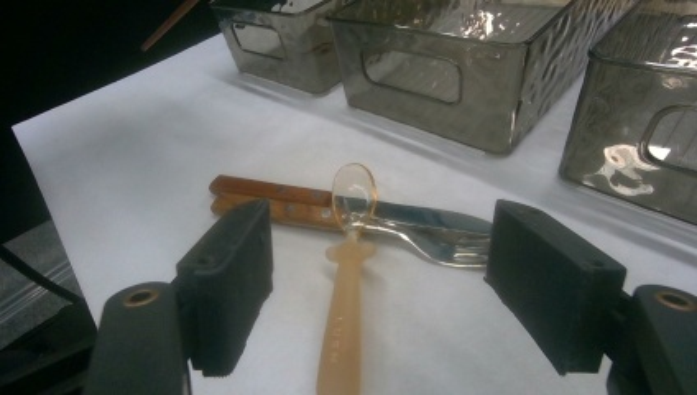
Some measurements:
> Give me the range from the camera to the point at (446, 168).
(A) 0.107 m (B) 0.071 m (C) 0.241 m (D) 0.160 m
(C)
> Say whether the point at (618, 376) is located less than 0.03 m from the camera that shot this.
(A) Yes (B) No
(B)
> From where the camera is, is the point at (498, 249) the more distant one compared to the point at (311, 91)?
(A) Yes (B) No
(B)
